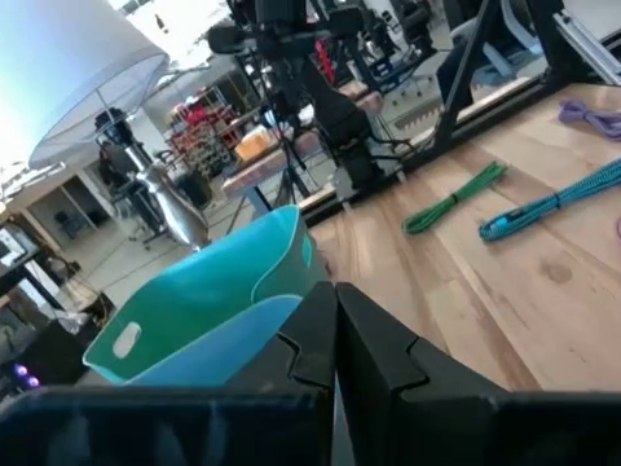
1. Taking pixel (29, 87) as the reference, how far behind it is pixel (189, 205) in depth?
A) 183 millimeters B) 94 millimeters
A
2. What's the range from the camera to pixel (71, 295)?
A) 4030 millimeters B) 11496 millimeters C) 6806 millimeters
A
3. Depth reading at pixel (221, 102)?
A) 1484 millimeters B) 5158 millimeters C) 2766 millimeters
B
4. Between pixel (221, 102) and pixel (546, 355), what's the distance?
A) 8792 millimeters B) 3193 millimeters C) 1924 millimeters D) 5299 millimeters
D
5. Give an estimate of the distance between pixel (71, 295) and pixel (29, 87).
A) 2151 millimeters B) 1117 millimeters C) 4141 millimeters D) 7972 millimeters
C
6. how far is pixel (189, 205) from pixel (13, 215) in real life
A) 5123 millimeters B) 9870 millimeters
A
